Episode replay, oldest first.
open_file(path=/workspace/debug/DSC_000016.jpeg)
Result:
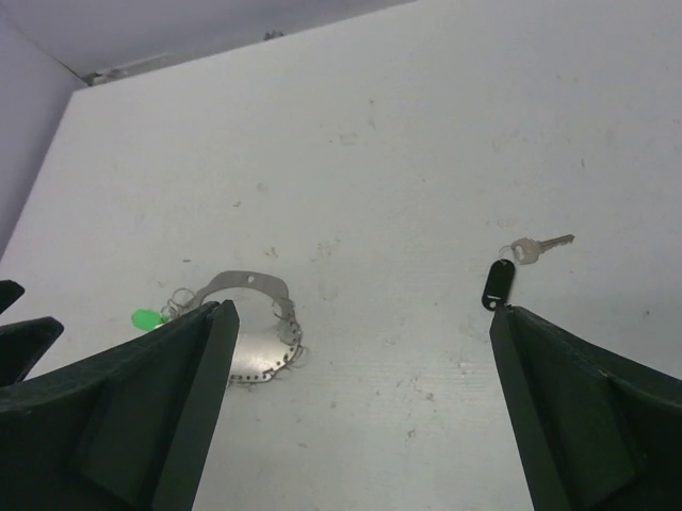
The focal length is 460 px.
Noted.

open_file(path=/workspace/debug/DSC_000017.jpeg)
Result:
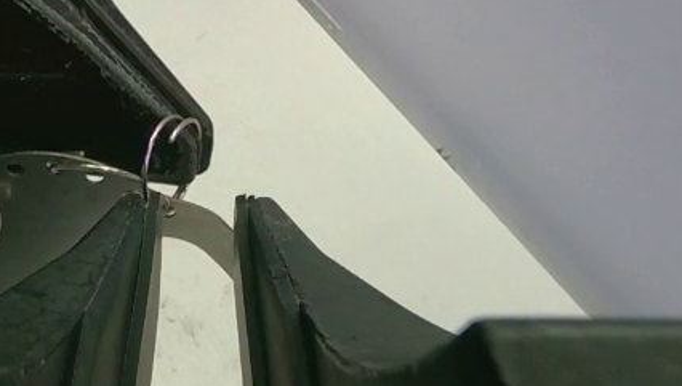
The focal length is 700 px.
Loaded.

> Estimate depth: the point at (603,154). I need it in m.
0.751 m
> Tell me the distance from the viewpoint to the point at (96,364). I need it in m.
0.080 m
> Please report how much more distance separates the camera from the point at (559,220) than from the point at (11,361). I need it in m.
0.743 m
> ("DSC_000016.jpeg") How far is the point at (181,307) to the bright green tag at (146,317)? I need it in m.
0.051 m
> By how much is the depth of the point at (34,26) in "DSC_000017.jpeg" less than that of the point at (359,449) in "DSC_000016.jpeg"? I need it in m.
0.254 m
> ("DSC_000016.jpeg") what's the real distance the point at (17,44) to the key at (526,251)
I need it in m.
0.894 m
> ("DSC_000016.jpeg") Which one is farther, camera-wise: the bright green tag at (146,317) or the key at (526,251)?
the bright green tag
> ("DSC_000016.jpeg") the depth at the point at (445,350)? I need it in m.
0.399 m
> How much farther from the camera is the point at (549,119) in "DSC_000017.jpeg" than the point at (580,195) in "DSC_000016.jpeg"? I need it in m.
0.375 m
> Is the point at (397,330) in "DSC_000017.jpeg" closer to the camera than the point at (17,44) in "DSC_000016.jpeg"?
yes
